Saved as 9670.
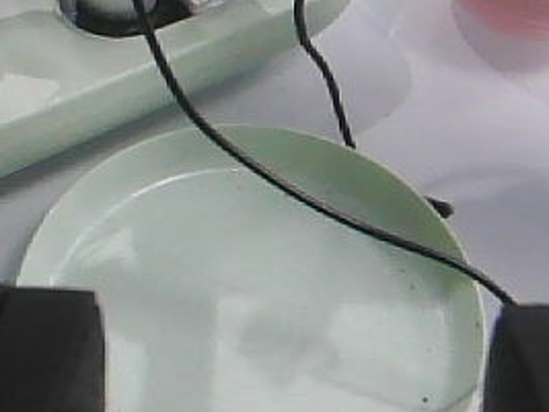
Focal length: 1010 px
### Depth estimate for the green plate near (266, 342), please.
I'd say 413mm.

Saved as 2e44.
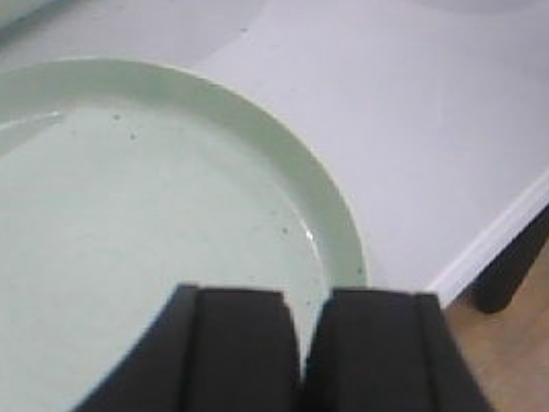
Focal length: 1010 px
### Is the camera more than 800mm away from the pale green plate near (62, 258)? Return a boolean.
false

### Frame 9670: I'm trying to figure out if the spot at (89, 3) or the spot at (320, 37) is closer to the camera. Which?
The spot at (89, 3) is nearer the lens.

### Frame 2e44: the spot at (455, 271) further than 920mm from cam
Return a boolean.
false

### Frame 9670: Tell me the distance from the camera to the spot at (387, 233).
The spot at (387, 233) sits about 432mm away.

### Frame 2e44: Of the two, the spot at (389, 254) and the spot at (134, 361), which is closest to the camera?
Going with the spot at (134, 361).

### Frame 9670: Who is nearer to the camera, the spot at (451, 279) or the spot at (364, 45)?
Pretty sure it's the spot at (451, 279).

